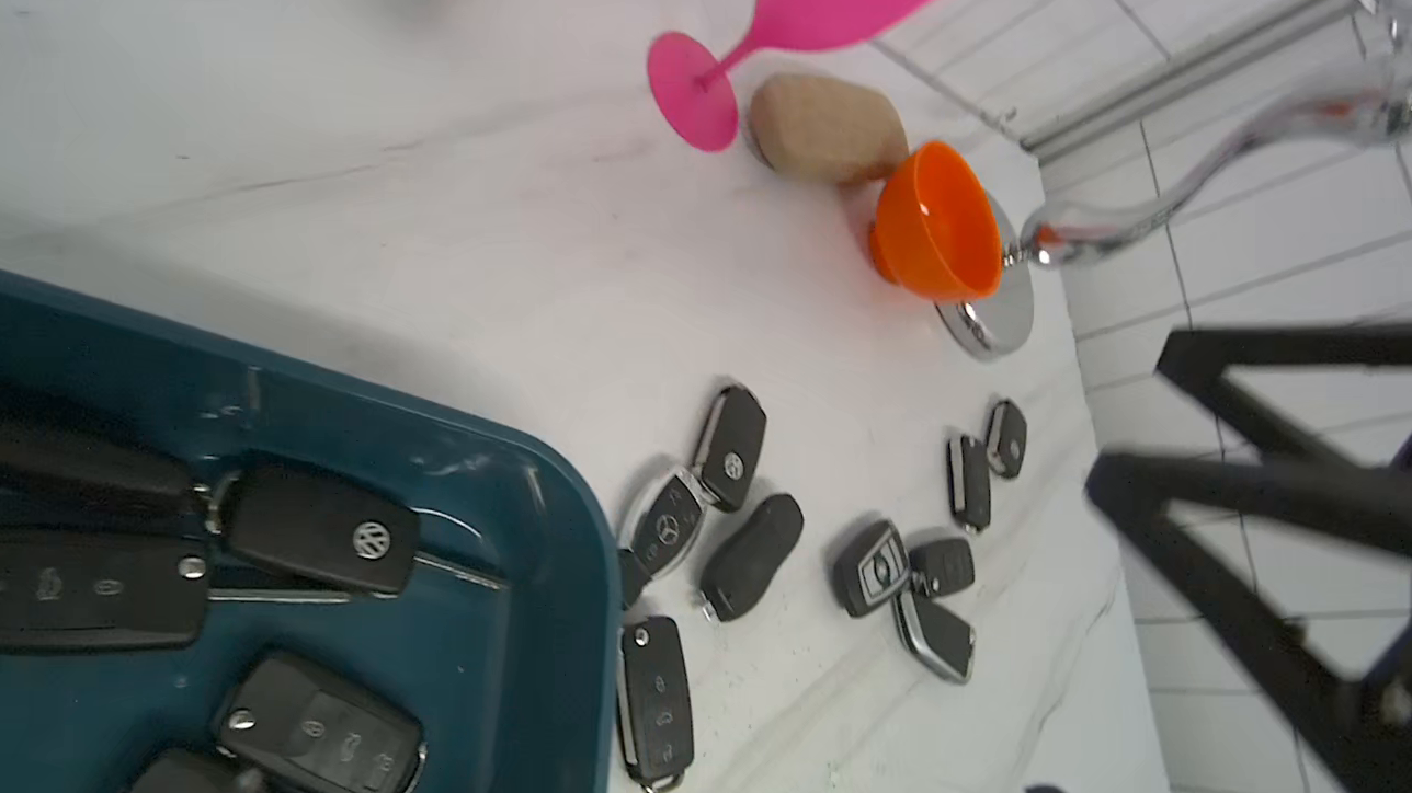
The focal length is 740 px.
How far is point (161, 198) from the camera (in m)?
0.262
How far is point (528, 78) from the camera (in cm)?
38.5
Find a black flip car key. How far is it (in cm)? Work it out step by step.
Location: (316, 731)
Opposite edges: (234, 691), (416, 781)
Apparent span = sqrt((416 - 234)^2 + (781 - 691)^2) = 203 px
True span: about 6.7 cm
Distance = focal length * true span / apparent span = 740 * 6.7 / 203 = 24.4 cm
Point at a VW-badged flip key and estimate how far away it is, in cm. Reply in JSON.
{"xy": [732, 443], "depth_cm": 40.0}
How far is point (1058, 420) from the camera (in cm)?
72.1
